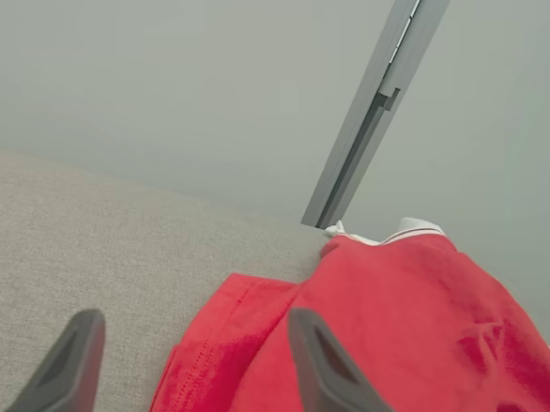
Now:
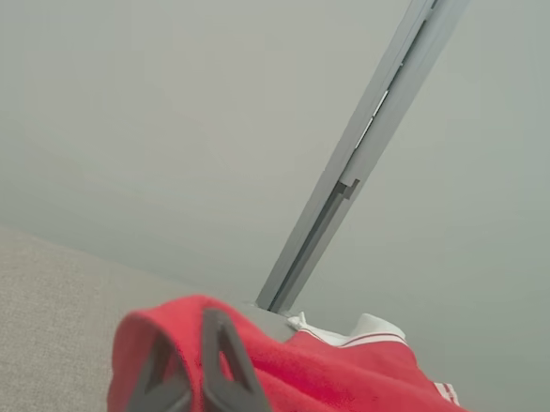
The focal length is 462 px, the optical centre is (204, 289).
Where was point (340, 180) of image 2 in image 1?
[379, 92]
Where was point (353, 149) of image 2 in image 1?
[389, 58]
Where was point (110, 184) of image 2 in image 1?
[143, 121]
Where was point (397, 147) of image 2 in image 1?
[436, 51]
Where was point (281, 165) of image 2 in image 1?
[313, 84]
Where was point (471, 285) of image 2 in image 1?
[526, 196]
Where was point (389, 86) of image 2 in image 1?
out of view
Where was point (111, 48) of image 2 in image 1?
out of view
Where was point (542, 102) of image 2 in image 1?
out of view
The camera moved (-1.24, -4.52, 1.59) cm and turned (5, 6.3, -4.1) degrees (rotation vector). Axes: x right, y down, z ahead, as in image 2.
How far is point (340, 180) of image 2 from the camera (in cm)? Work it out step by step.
Match in image 1: (379, 92)
Lens distortion: small
Without the rotation = (379, 92) rotated by (-5, -6.3, 4.1) degrees = (330, 154)
Disparity in y = 154 - 180 = -26 px
Pixels from centre = 154 - 289 = -135 px
Depth = (focal length * move down - pixels from centre * move ahead) / disparity = (462 * (-4.52) - (-135) * 1.59) / (-26) = (-2088.24 - (-214.65)) / (-26) = -1873.59 / (-26) = 72.1 cm
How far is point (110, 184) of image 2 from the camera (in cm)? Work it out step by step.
Match in image 1: (143, 121)
Lens distortion: small
Without the rotation = (143, 121) rotated by (-5, -6.3, 4.1) degrees = (104, 157)
Disparity in y = 157 - 184 = -27 px
Pixels from centre = 157 - 289 = -132 px
Depth = (focal length * move down - pixels from centre * move ahead) / disparity = (462 * (-4.52) - (-132) * 1.59) / (-27) = (-2088.24 - (-209.88)) / (-27) = -1878.36 / (-27) = 69.6 cm
